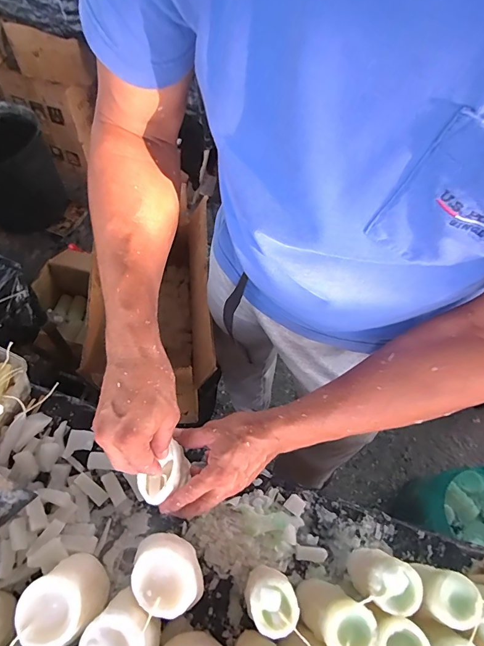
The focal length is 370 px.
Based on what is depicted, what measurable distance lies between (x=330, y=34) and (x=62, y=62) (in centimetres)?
153.8

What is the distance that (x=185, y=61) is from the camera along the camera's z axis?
1.042 ft

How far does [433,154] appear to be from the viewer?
0.676ft

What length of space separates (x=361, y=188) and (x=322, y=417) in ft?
0.758

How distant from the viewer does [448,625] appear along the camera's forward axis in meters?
0.348

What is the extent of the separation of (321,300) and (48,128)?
1601mm

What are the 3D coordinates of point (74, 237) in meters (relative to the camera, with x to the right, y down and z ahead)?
(-0.683, -0.339, 1.522)

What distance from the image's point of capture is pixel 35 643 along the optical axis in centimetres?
30.5

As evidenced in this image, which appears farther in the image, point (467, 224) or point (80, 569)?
point (80, 569)

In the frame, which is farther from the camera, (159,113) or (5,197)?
(5,197)

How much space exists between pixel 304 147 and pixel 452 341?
219 mm

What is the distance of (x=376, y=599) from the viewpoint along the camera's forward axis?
35.8cm

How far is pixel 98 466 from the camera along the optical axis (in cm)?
47.9

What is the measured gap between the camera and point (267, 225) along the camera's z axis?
0.980 ft

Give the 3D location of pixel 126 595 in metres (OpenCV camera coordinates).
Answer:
(-0.122, 0.288, 0.358)

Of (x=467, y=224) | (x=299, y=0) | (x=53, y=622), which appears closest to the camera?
(x=299, y=0)

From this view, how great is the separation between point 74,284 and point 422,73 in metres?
1.351

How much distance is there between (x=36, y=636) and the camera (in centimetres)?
30.8

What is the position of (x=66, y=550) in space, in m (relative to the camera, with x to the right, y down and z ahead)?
(-0.209, 0.272, 0.407)

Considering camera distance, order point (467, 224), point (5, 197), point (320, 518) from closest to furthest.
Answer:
point (467, 224)
point (320, 518)
point (5, 197)

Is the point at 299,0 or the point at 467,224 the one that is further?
the point at 467,224

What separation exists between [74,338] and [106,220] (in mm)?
997

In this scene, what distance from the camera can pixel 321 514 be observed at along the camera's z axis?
0.485m
